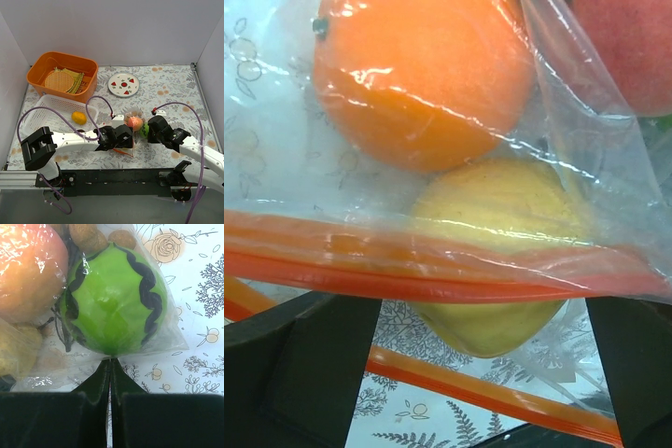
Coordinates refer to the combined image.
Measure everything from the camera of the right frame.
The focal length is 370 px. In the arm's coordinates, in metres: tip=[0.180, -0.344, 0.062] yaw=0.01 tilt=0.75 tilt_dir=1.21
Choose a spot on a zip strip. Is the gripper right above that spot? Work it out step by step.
Zip strip: at (382, 266)
Where the gripper would land: (482, 271)
Error right in the image ~ -0.041 m
Error up in the image ~ 0.014 m
Image right, in the arm's axes = (cos(yaw), sin(yaw)) = (cos(0.01), sin(0.01)) = (1.000, 0.010)
Image up, in the arm's axes = (-sin(yaw), cos(yaw)) = (-0.010, 1.000)
Move = error right * image right + error up * image up = -0.041 * (1.000, 0.010) + 0.014 * (-0.010, 1.000) = (-0.041, 0.014) m
New position = tip + move = (0.180, -0.344) + (-0.041, 0.014) = (0.139, -0.330) m
Distance to move = sqrt((-0.041)**2 + 0.014**2) = 0.043 m
Lined up (within 0.02 m)? 0.043 >= 0.02, so no
